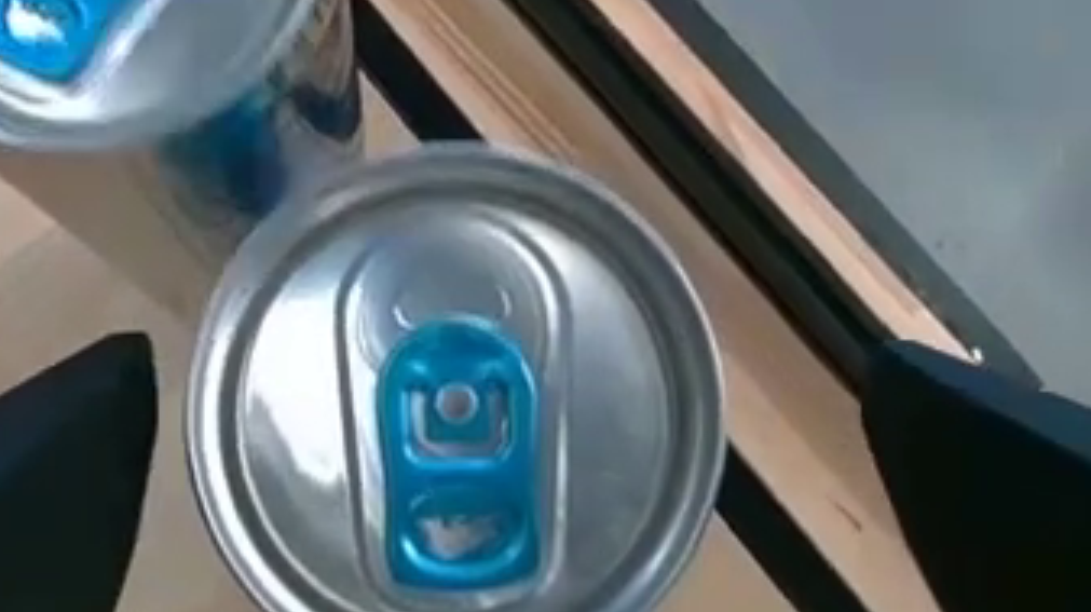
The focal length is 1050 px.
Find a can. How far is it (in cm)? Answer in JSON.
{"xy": [458, 429], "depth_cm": 10.0}
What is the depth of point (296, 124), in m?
0.128
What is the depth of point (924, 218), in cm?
128.7
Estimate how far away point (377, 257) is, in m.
0.104
